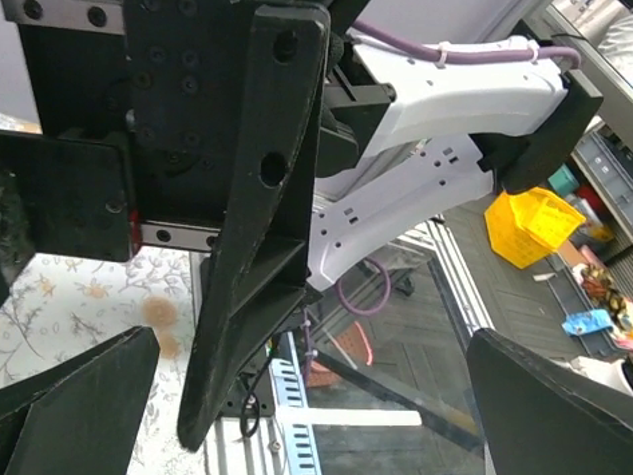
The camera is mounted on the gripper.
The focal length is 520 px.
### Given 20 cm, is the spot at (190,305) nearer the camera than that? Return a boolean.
false

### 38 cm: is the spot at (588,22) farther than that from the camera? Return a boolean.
true

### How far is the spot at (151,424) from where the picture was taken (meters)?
0.453 m

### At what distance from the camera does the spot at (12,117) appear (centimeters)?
62.7 cm

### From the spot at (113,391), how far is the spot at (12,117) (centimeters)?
62.5 cm

